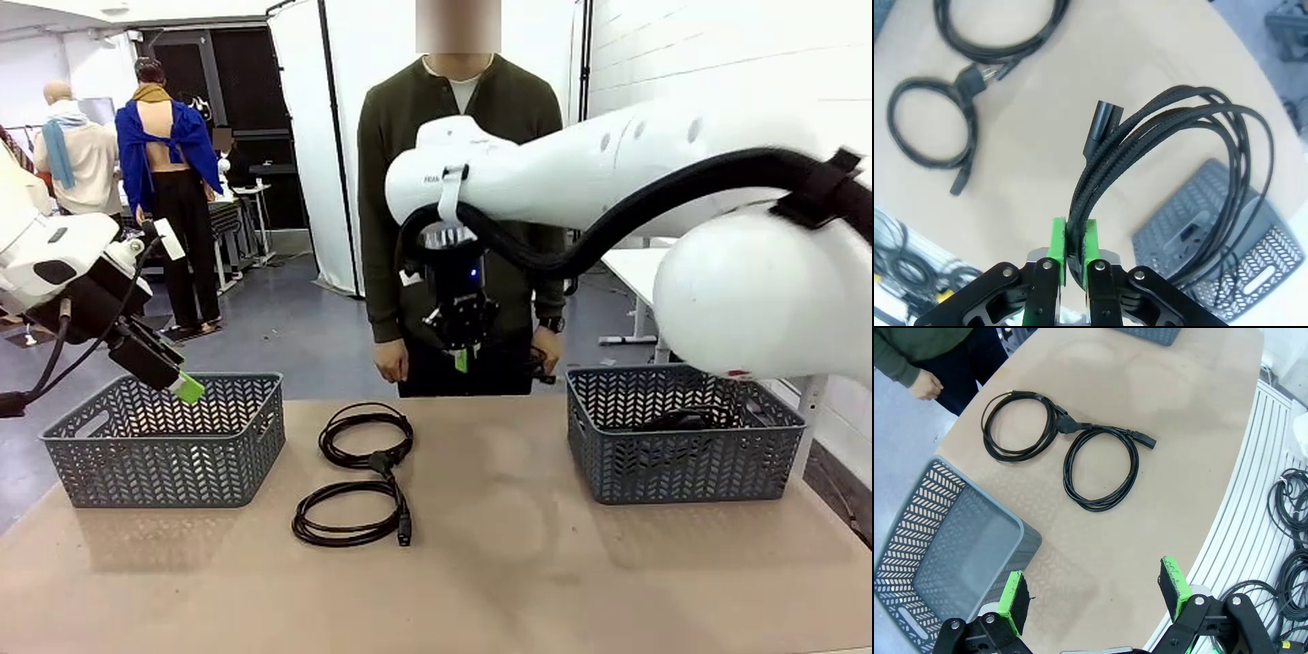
distance from camera to pixel x=976, y=234 in mm? A rough figure will do. Write numbers in words.

three hundred eighty-nine millimetres

distance from camera to pixel x=1029, y=238 in mm? A rough figure will do. Write numbers in words.

three hundred ninety-eight millimetres

distance from camera to pixel x=1013, y=186 in mm? A rough figure will do. Write numbers in words.

three hundred fifty millimetres

distance from camera to pixel x=1253, y=54 in mm? A rough figure will do. Write numbers in words.

one thousand forty-five millimetres

distance from camera to pixel x=1046, y=120 in mm? A rough figure will do. Write numbers in words.

three hundred nine millimetres

